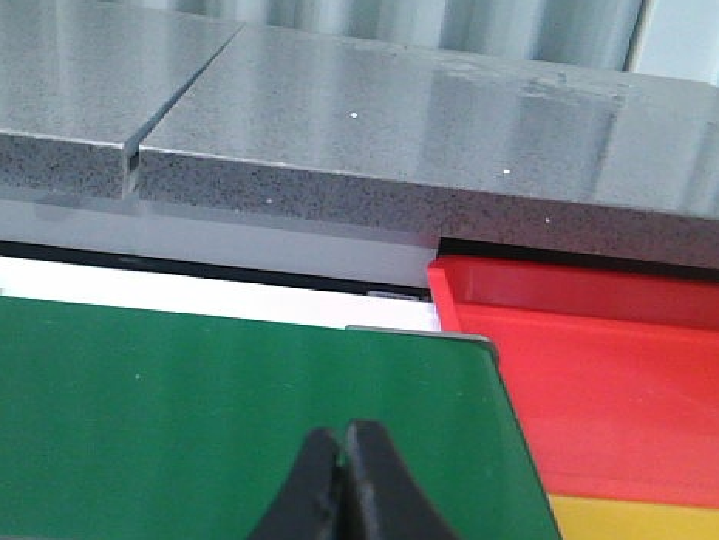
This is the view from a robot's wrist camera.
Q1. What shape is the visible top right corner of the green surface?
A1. It is rounded.

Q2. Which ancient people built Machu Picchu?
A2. The Inca built Machu Picchu.

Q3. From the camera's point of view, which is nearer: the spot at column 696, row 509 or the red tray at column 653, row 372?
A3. The spot at column 696, row 509.

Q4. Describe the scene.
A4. A flat green surface with a rounded corner fills the lower left, next to a shallow red tray with a bit of yellow below it. Behind them is a speckled grey stone-like slab with a seam, and a pale ribbed backdrop stands at the top. The dark, blurry tips of a gripper show at the bottom edge.

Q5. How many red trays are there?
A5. There is one red tray.

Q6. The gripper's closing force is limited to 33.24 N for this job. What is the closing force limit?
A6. The closing force limit is 33.24 N.

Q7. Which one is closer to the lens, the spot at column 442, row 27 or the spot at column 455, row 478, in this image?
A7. The spot at column 455, row 478, it seems.

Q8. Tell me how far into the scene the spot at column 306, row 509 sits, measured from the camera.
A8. I'd say 9 centimetres.

